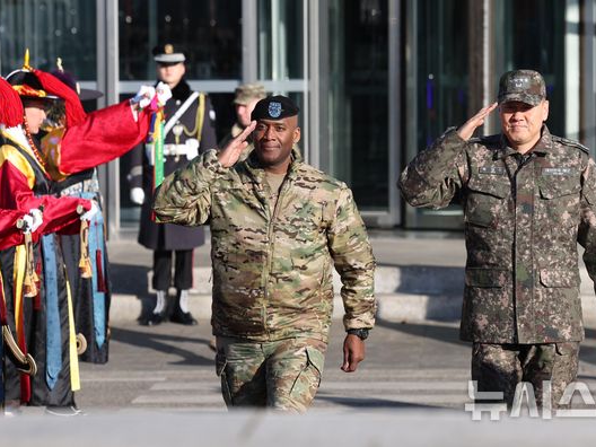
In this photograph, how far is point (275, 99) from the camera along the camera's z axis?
12953mm

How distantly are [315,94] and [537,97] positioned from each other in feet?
60.1

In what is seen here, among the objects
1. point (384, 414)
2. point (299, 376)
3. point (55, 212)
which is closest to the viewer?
point (384, 414)

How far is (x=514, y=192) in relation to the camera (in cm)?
1324

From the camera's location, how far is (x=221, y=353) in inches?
509

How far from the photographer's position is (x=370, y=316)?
42.5 ft

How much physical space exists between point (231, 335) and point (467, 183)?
4.19 feet

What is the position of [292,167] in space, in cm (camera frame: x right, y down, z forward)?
(-2, -22, 1288)

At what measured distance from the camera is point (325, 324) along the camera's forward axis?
42.5 ft

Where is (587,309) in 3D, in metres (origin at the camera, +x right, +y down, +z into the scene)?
(2.19, 0.65, 24.42)

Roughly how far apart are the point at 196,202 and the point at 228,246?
0.22 metres

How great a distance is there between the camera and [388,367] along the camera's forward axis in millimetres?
21369

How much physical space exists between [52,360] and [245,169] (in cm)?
522

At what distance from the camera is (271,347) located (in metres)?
12.6

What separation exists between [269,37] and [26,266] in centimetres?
1445

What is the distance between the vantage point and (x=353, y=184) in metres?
33.2

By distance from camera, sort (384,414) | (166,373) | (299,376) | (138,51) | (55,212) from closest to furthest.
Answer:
(384,414) < (299,376) < (55,212) < (166,373) < (138,51)

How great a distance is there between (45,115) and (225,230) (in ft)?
21.7

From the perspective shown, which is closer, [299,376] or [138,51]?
[299,376]

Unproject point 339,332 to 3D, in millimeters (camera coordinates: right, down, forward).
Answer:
(310, 819, 24272)

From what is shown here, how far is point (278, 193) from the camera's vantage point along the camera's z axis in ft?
41.8

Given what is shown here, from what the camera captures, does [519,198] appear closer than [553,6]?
Yes

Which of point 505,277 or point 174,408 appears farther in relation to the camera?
point 174,408
